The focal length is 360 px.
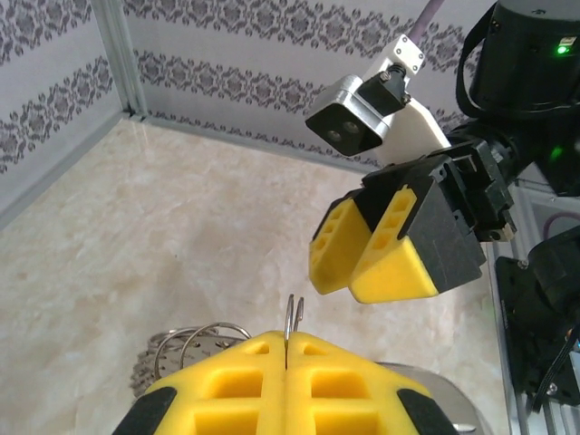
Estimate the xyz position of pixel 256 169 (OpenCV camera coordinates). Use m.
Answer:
(-0.049, -0.093, 0.648)

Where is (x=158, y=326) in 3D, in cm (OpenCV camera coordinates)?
(-15.4, 13.0, 43.6)

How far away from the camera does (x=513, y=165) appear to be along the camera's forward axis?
23.4cm

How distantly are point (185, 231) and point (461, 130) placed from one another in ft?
1.336

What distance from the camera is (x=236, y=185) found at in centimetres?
61.4

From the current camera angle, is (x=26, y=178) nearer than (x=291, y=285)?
No

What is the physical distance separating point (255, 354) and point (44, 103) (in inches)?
26.87

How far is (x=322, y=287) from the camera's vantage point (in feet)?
0.718

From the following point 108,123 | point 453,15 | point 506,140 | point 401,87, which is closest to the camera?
point 401,87

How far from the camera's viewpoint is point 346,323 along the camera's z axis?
45.4 centimetres

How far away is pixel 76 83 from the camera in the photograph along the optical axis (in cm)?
64.2

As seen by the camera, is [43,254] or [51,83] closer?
[43,254]

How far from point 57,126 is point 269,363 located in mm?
706

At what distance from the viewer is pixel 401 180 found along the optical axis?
21.9cm

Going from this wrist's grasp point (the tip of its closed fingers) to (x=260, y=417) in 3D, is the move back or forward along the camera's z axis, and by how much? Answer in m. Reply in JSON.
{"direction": "back", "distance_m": 0.037}

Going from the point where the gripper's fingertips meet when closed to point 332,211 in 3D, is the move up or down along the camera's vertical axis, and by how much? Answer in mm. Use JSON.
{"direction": "up", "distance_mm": 40}

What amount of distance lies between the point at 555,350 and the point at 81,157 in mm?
778

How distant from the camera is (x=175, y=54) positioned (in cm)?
69.1

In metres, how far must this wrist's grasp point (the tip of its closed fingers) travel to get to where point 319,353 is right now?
0.017

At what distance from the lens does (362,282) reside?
0.585ft

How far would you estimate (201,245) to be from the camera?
0.523 metres

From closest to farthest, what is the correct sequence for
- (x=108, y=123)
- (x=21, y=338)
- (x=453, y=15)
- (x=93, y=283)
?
(x=21, y=338) → (x=93, y=283) → (x=453, y=15) → (x=108, y=123)

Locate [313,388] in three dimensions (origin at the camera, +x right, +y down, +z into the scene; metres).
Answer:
(0.006, 0.034, 0.071)

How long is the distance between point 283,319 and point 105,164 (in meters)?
0.426

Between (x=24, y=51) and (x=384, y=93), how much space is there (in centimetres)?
59.1

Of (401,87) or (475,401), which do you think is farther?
(475,401)

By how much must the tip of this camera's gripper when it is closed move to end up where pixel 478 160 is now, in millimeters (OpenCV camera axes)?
(102, -66, 94)
